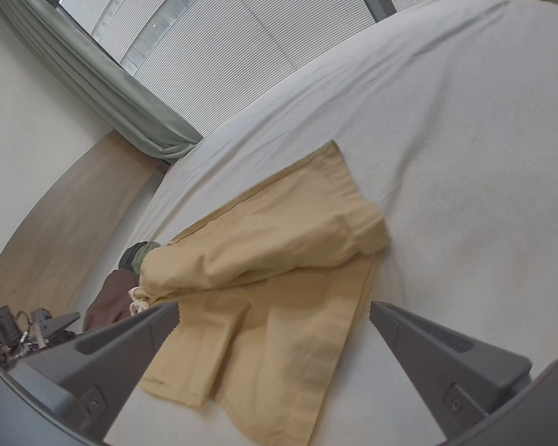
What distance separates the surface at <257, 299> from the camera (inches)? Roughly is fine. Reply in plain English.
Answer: About 9 inches.
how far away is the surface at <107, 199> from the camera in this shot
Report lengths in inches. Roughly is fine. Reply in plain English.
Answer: I'd say 35 inches.
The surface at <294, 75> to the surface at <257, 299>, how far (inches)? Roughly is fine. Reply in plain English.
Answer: approx 38 inches
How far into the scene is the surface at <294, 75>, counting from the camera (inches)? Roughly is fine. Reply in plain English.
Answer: The surface at <294, 75> sits about 32 inches away.
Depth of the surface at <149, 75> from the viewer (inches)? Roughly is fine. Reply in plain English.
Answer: It's 37 inches away.
